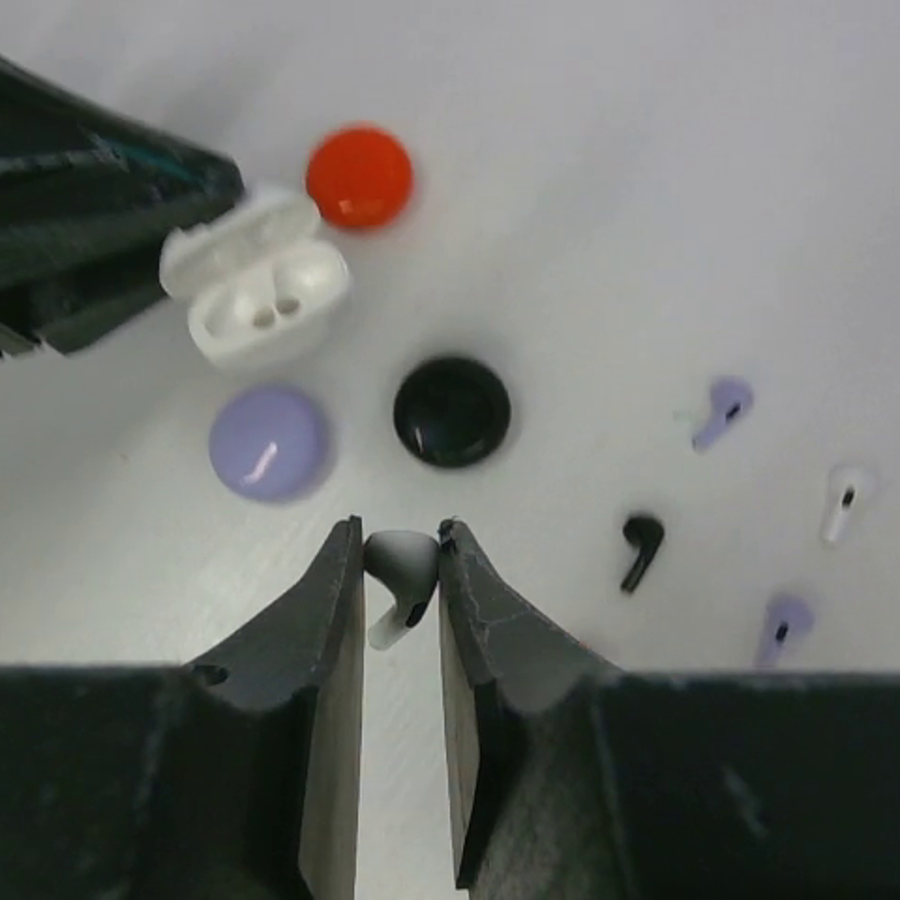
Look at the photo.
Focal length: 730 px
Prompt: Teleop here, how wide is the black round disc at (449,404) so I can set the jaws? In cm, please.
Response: Around 4.7 centimeters

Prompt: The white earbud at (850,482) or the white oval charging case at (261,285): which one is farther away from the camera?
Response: The white earbud

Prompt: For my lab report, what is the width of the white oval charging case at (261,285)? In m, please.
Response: Around 0.043 meters

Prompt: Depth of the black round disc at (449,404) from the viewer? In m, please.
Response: Around 0.298 meters

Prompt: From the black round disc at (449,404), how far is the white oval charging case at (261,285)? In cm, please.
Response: Around 11.6 centimeters

